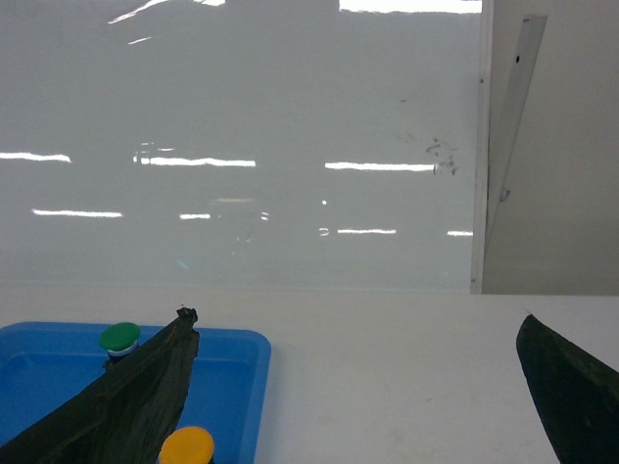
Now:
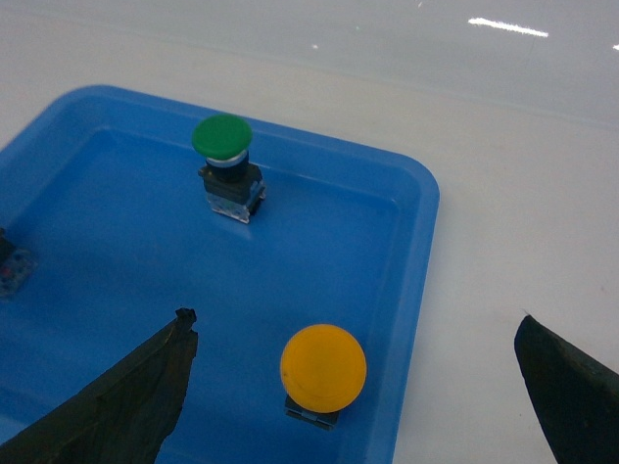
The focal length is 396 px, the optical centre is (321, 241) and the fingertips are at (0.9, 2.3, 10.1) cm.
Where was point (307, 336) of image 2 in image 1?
[177, 435]
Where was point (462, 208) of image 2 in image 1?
[293, 357]
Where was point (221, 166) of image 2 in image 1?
[120, 355]
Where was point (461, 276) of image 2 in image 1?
[295, 400]
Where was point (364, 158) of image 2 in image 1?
[221, 336]
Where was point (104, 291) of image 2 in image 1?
out of view
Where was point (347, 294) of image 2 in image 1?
[215, 430]
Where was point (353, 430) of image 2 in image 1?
out of view
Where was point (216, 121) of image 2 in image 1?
[116, 327]
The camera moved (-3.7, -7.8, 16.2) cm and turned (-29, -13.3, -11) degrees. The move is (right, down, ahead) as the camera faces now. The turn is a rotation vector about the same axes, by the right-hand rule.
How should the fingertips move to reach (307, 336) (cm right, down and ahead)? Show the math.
Same point in image 1: (177, 435)
Lens distortion: small
Corrected for the turn = (177, 435) rotated by (29, 13.3, 11) degrees = (272, 199)
Parallax in y = 199 - 336 = -137 px
Pixels from centre = 199 - 241 = -42 px
Depth = (focal length * move down - pixels from centre * move ahead) / parallax = (396 * (-7.8) - (-42) * 16.2) / (-137) = (-3088.8 - (-680.4)) / (-137) = -2408.4 / (-137) = 17.6 cm
Right of the camera = (x - centre x) * depth / focal length = (307 - 321) * 17.6 / 396 = -0.6 cm
Down from the camera = (y - centre y) * depth / focal length = (336 - 241) * 17.6 / 396 = 4.2 cm
Offset = (right, down, depth) - fingertips = (-0.6, 4.2, 17.6) - (0.9, 2.3, 10.1) = (-1.5, 1.9, 7.5) cm
Between the fingers? no
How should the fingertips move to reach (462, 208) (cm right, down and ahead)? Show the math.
Same point in image 1: (293, 357)
Lens distortion: small
Corrected for the turn = (293, 357) rotated by (29, 13.3, 11) degrees = (385, 154)
Parallax in x = 385 - 462 = -77 px
Pixels from centre = 385 - 321 = 64 px
Depth = (focal length * move right - pixels from centre * move ahead) / parallax = (396 * (-3.7) - 64 * 16.2) / (-77) = (-1465.2 - 1036.8) / (-77) = -2502 / (-77) = 32.5 cm
Right of the camera = (x - centre x) * depth / focal length = (462 - 321) * 32.5 / 396 = 11.6 cm
Down from the camera = (y - centre y) * depth / focal length = (208 - 241) * 32.5 / 396 = -2.7 cm
Offset = (right, down, depth) - fingertips = (11.6, -2.7, 32.5) - (0.9, 2.3, 10.1) = (10.7, -5.0, 22.4) cm
Between the fingers? no
